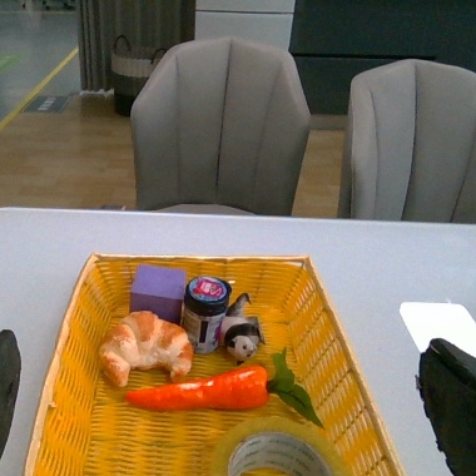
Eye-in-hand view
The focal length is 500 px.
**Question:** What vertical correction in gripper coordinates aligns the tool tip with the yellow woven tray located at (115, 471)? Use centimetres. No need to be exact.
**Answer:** down: 32

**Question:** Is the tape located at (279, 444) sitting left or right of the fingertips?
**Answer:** right

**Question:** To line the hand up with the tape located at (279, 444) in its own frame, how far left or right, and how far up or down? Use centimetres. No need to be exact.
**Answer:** right: 8 and down: 29

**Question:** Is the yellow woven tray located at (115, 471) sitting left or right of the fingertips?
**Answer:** left

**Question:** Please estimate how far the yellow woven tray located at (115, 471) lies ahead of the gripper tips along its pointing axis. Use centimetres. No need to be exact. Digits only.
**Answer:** 20

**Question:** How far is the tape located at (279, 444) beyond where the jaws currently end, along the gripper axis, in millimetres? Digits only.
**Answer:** 205

